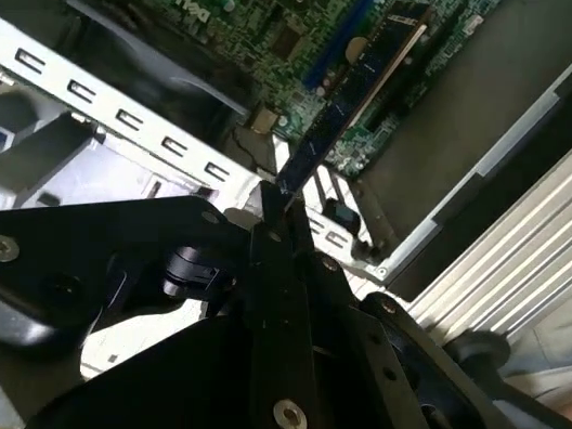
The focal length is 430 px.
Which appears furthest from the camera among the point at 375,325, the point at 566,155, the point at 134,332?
the point at 134,332

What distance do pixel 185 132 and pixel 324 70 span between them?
0.576 ft

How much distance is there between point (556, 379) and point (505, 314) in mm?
385

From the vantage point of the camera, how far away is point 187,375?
71mm

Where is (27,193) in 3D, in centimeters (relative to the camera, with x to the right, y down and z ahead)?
(-15.5, -1.3, 24.8)

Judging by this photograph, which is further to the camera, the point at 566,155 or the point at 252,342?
the point at 566,155

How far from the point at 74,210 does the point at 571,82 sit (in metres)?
0.205

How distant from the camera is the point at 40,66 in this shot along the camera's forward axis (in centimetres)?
16.9

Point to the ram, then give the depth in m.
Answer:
(349, 94), 0.146 m

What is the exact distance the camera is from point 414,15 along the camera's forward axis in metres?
0.138

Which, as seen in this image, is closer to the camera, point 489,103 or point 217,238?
point 217,238

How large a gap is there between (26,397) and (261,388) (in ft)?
0.113

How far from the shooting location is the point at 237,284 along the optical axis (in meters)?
0.107

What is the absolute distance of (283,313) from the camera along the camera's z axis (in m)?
0.084

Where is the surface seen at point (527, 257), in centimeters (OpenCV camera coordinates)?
(24.2, 4.3, 44.2)

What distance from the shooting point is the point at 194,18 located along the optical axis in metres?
0.308

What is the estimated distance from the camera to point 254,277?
0.091 metres

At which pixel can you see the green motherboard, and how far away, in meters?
[295, 13], 0.310 meters

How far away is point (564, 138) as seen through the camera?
0.199 meters
